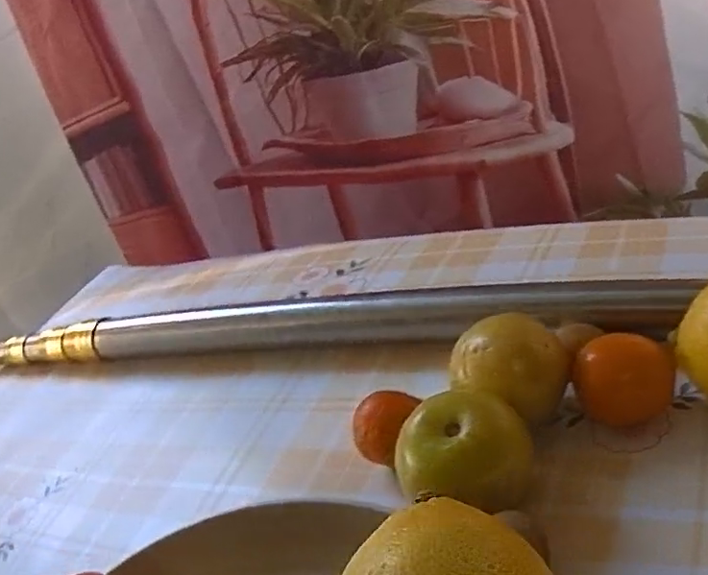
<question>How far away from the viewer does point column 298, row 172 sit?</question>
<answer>88.9 cm</answer>
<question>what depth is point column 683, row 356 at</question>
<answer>24.2 cm</answer>
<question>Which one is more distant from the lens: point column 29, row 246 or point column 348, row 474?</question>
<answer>point column 29, row 246</answer>
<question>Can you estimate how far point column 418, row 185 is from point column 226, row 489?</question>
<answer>55.8 cm</answer>
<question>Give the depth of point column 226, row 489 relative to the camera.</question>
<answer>31.3 cm</answer>
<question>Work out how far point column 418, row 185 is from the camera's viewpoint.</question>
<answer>81.5 cm</answer>
